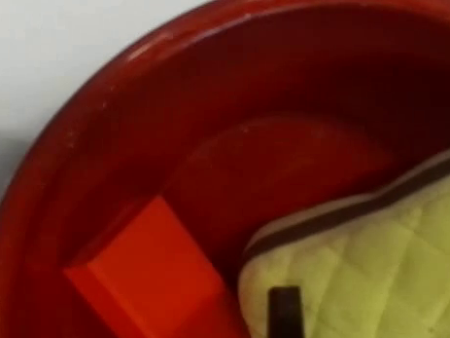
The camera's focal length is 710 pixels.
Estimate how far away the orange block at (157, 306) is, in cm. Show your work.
True size ≈ 3.0 cm
Edges: (118, 336), (211, 266)
Apparent size = √((211 - 118)² + (336 - 266)²) = 116 px
Depth = focal length · true size / apparent size = 710 · 3.0 / 116 = 18.4 cm
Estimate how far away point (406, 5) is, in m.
0.150
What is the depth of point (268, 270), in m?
0.180
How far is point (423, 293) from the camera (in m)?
0.166
